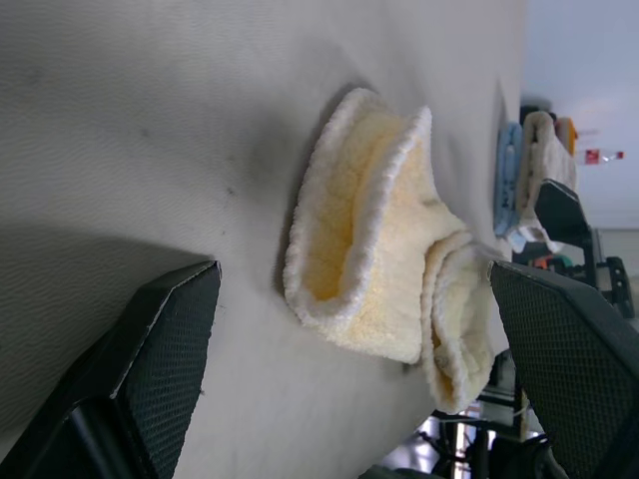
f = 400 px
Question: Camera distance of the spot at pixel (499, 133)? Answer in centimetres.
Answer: Roughly 55.9 centimetres.

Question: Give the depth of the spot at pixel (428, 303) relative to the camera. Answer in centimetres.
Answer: Roughly 18.7 centimetres.

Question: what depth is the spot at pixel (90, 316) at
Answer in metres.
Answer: Roughly 0.075 metres.

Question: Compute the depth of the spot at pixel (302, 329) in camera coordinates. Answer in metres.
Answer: Roughly 0.130 metres.

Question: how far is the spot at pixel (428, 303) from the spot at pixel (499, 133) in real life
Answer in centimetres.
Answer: Roughly 46.3 centimetres.

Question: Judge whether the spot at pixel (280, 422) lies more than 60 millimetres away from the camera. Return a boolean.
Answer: True

